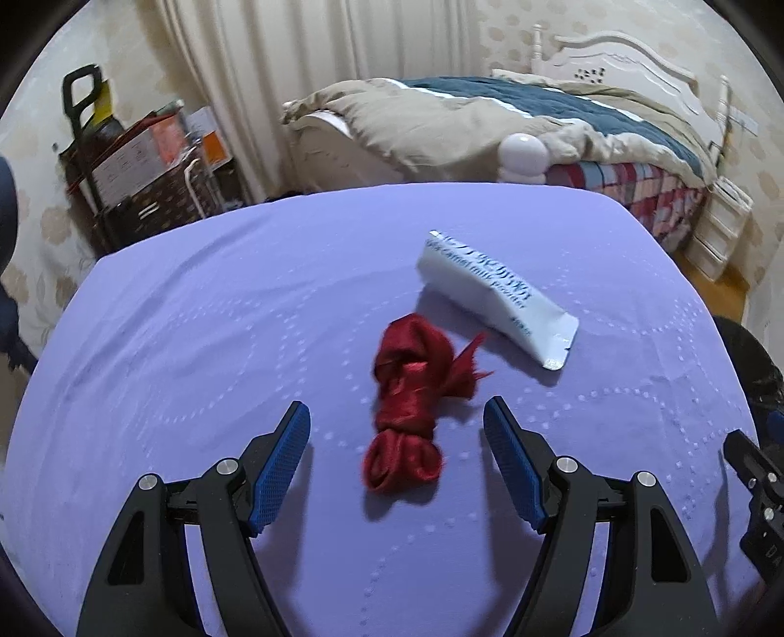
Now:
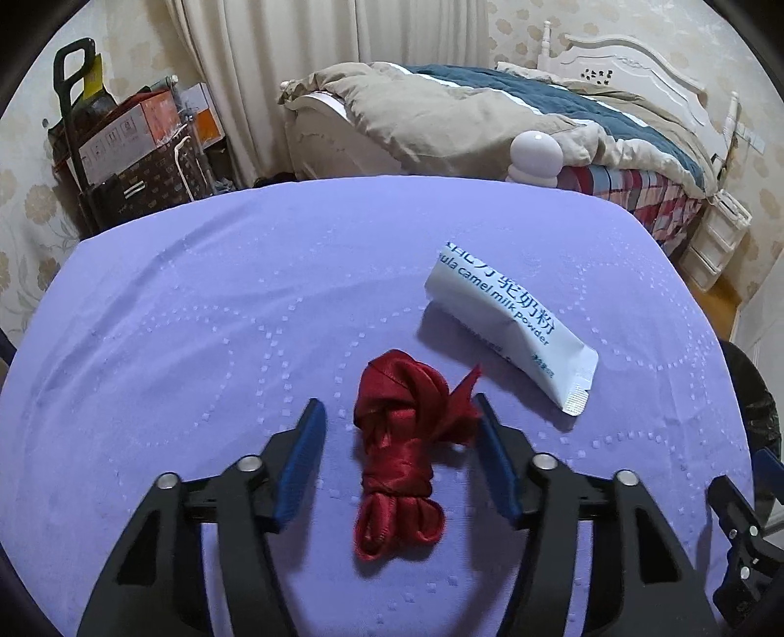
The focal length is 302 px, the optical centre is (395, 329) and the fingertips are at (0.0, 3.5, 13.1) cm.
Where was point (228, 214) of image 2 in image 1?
[243, 226]
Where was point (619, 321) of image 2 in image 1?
[601, 293]
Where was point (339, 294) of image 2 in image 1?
[347, 284]
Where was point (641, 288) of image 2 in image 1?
[625, 265]
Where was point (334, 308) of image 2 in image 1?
[342, 295]
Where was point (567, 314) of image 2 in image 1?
[549, 290]
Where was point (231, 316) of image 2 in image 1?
[252, 307]
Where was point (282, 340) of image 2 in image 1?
[298, 323]
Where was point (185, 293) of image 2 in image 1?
[210, 292]
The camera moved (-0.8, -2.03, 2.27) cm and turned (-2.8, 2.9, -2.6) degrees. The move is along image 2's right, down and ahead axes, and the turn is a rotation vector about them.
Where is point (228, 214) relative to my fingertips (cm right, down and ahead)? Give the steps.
In image 1: (243, 226)
Lens distortion: too large to triangulate
Depth by eye ≈ 23.2 cm
Right of the camera ≈ -15.4 cm
Down from the camera ≈ -10.5 cm
Offset = (right, down, depth) − fingertips = (-15.4, -10.5, 23.2) − (0.0, 3.5, 13.1) = (-15.4, -14.0, 10.1) cm
Is that point where the fingertips would close? no
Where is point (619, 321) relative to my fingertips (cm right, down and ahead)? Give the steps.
In image 1: (601, 293)
Lens distortion: too large to triangulate
Depth by eye ≈ 14.5 cm
Right of the camera ≈ 13.5 cm
Down from the camera ≈ -0.5 cm
Offset = (right, down, depth) − fingertips = (13.5, -0.5, 14.5) − (0.0, 3.5, 13.1) = (13.5, -4.0, 1.4) cm
Is that point where the fingertips would close? no
